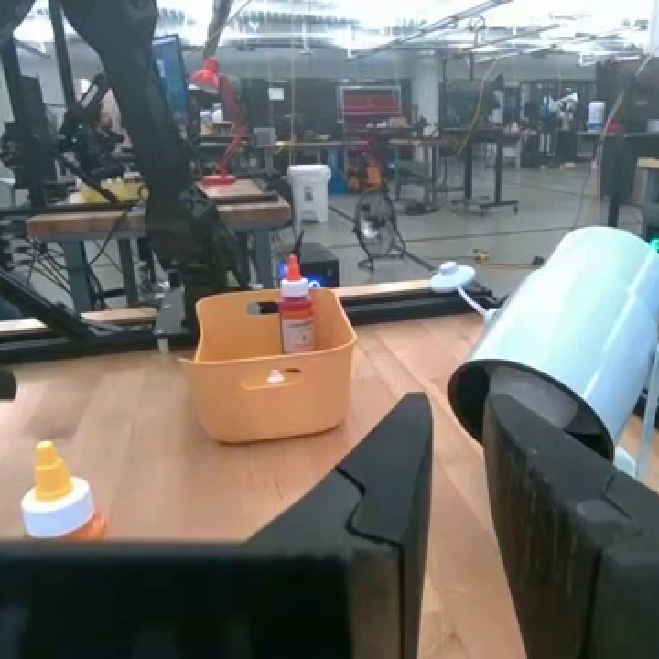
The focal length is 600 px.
Say someone nudges the white lamp located at <573, 348> straight toward the middle of the picture. Would it slide left or right?
Left
If a laser pointer's dot moved from the white lamp located at <573, 348> to the bottle located at <61, 515> on a screen displaying this picture, would it travel left or right?
Left
If you crop this photo from the bottom edge upward, is the bottle located at <61, 515> the last of the two to be cut away, compared with the white lamp located at <573, 348>?
No
